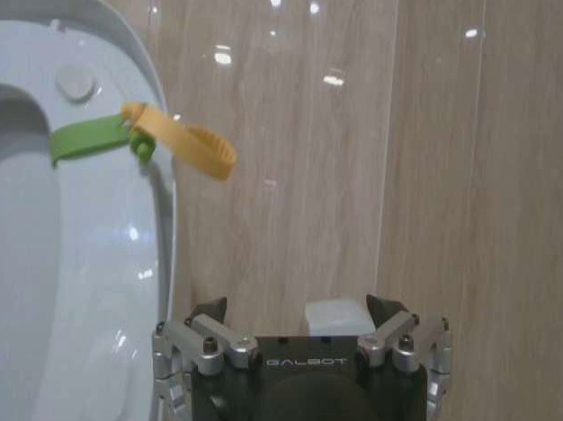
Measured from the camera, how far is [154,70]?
0.294m

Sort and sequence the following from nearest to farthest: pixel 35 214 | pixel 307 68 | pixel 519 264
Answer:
pixel 519 264, pixel 35 214, pixel 307 68

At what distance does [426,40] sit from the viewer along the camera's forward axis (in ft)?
1.582

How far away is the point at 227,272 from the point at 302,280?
0.504 feet

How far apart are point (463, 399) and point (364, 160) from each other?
0.374 meters

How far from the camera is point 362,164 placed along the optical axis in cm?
60.4

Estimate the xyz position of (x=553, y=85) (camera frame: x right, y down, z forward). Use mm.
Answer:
(243, -84, 254)

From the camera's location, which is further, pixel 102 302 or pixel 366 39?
pixel 366 39

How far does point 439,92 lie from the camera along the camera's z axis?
43.3 centimetres

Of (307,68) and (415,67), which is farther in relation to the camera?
(307,68)

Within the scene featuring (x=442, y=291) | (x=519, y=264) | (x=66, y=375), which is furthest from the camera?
(x=442, y=291)

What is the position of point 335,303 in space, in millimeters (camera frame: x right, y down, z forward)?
(98, 129, 529)

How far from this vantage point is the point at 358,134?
60.4cm

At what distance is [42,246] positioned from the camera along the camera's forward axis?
0.290 m

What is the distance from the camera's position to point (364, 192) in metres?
0.603

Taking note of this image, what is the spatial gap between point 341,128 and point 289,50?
6.33 inches

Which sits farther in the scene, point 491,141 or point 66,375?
point 491,141

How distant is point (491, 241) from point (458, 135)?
0.124m

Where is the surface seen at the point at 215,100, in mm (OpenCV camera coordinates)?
(-134, -166, 586)

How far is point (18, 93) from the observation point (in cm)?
28.1

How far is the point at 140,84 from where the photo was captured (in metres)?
0.291

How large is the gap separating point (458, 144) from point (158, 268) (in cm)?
37.5

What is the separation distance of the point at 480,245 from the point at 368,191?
294 mm
